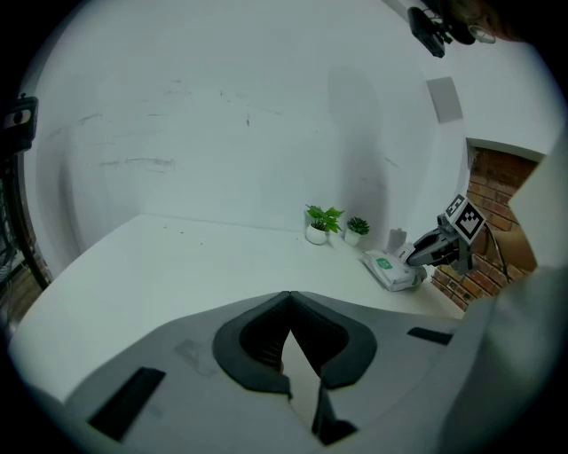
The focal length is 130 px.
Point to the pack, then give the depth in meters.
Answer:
[388,267], 0.231 meters

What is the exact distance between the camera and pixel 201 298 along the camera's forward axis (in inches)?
5.32

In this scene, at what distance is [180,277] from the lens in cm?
14.9

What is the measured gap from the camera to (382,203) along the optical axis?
430 millimetres

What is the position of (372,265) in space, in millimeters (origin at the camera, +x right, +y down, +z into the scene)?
(189, 85, 259)

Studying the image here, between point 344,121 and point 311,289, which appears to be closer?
point 311,289

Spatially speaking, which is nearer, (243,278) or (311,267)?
(243,278)

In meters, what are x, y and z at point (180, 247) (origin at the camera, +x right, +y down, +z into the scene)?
(-0.185, 0.037, 0.199)

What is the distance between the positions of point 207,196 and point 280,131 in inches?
9.02

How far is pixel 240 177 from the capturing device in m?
0.293

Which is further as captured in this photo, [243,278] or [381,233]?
[381,233]

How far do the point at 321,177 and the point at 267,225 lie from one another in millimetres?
194

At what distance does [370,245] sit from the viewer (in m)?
0.432

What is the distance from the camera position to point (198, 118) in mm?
216

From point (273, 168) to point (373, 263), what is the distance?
315mm

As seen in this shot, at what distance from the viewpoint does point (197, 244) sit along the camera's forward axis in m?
0.222

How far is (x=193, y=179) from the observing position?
10.45 inches

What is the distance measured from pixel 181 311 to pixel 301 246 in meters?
0.259
